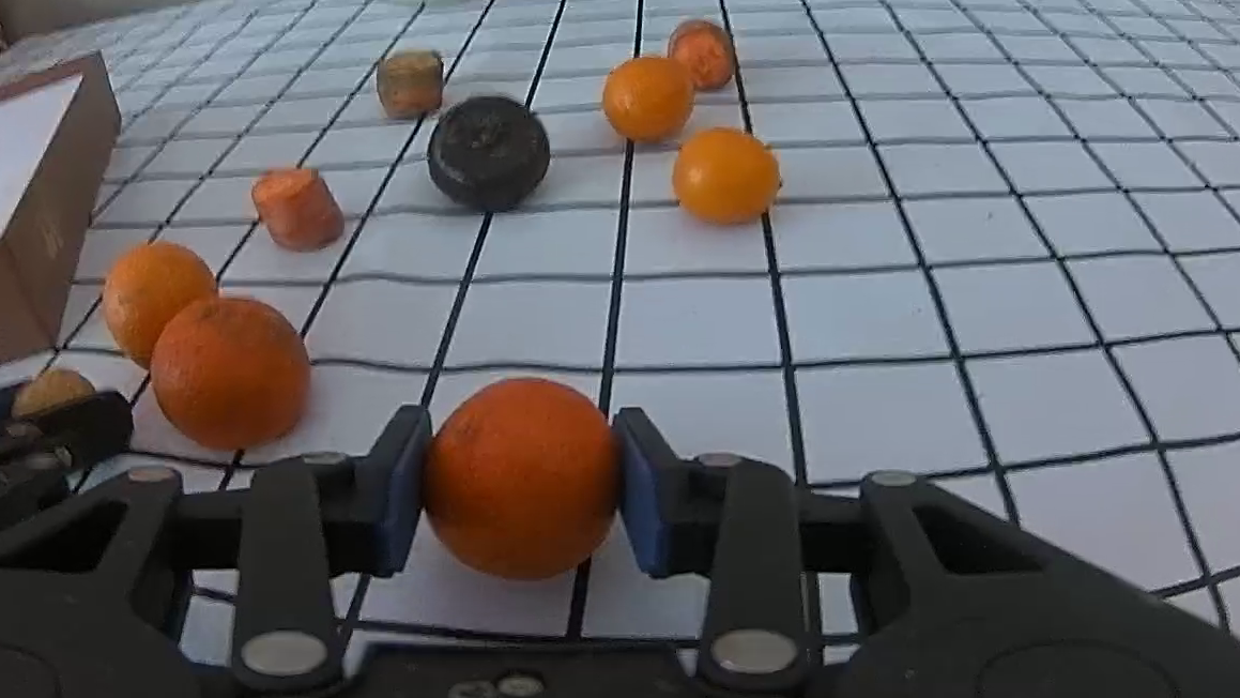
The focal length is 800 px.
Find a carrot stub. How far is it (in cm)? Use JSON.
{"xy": [294, 202], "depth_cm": 26.6}
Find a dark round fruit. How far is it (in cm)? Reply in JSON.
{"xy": [490, 150], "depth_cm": 27.2}
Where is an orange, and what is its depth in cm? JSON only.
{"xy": [520, 473], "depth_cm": 11.5}
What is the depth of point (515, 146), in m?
0.272
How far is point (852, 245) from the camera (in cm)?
23.3
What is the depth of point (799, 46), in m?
0.369
